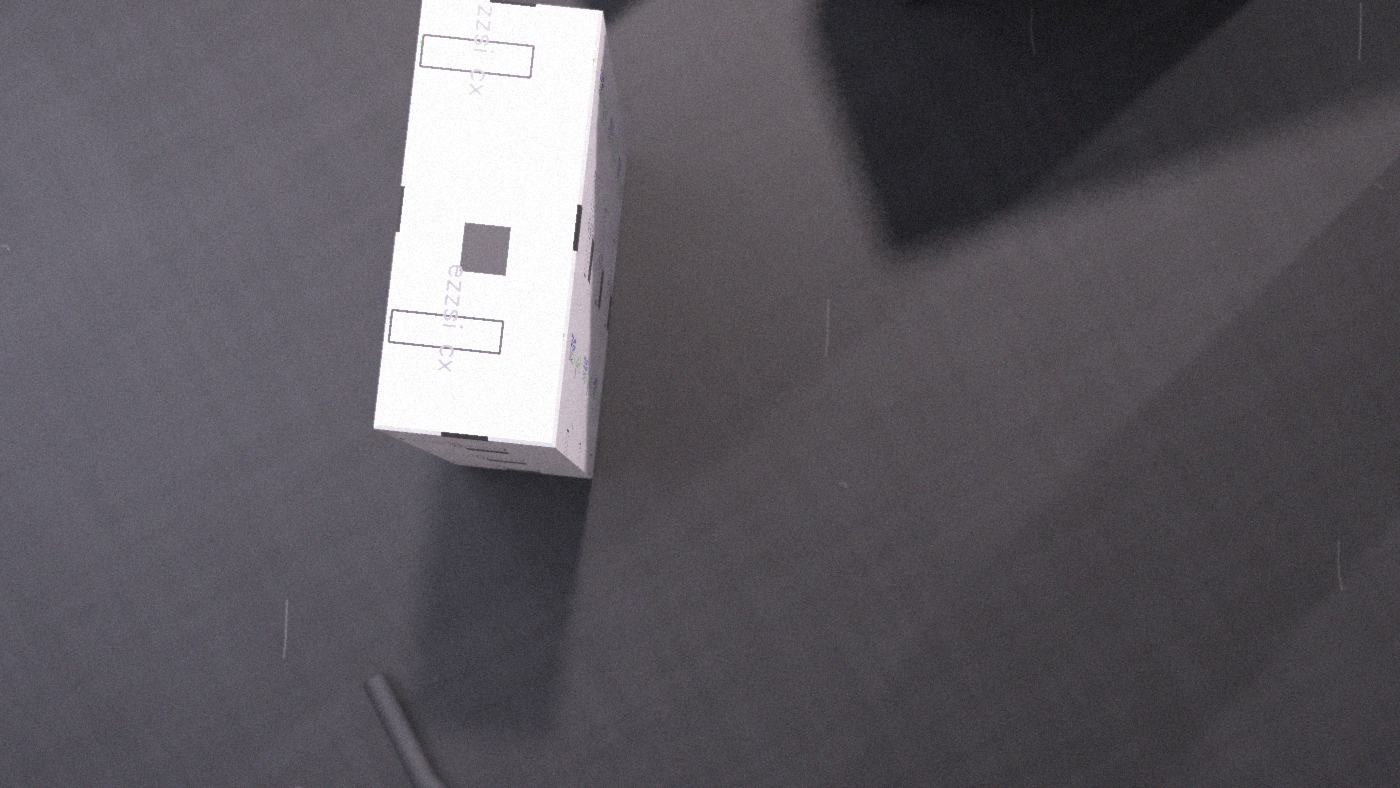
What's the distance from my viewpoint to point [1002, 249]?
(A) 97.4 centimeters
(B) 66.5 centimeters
(B) 66.5 centimeters
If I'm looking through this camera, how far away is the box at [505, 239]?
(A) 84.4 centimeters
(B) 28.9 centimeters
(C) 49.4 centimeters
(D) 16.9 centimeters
(C) 49.4 centimeters
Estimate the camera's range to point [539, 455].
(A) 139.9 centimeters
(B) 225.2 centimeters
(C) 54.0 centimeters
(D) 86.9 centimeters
(C) 54.0 centimeters
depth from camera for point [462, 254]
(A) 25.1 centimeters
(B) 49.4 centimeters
(B) 49.4 centimeters
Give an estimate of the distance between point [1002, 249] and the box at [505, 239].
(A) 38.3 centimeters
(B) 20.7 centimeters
(B) 20.7 centimeters
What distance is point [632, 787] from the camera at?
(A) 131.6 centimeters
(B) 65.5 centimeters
(B) 65.5 centimeters
